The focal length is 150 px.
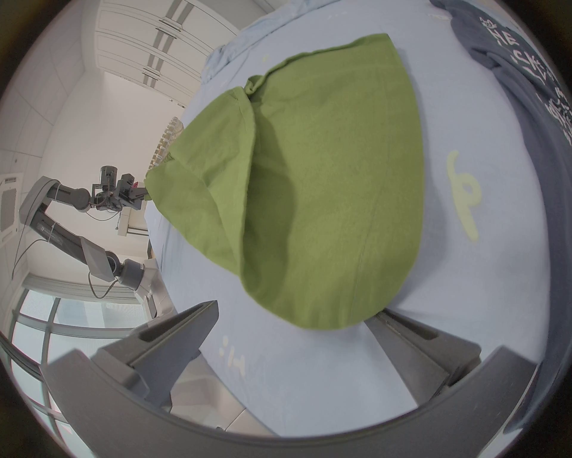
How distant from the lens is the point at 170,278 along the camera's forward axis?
0.890ft

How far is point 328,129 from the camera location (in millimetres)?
100

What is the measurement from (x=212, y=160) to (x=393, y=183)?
7.29 inches

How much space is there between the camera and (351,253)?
78mm

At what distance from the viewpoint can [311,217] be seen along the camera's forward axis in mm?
99

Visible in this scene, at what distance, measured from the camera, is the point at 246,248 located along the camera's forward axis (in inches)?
4.24

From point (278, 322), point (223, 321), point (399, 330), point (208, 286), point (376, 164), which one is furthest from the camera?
point (208, 286)

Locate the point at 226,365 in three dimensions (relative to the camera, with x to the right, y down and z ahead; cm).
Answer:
(-6.8, 15.7, 13.5)

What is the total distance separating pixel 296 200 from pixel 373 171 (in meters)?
0.054

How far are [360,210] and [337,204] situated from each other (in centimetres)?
1.5

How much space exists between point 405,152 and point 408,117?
0.029m

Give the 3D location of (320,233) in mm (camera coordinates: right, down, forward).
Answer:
(21, 2, 94)

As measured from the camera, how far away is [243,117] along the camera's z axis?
0.153m

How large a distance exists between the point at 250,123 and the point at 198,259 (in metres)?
0.186

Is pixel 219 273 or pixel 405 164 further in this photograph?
pixel 219 273

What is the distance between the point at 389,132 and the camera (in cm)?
7.6

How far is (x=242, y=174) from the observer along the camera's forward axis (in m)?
0.126

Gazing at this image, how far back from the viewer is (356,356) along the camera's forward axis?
7.2 centimetres

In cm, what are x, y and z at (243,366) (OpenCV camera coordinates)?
(-4.2, 13.9, 12.1)

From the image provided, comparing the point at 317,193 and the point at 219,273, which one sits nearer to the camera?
the point at 317,193

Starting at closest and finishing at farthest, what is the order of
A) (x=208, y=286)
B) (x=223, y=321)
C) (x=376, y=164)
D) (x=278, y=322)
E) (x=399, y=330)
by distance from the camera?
(x=399, y=330) < (x=376, y=164) < (x=278, y=322) < (x=223, y=321) < (x=208, y=286)

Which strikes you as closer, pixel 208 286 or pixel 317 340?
pixel 317 340

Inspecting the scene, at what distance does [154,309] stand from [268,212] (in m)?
0.395
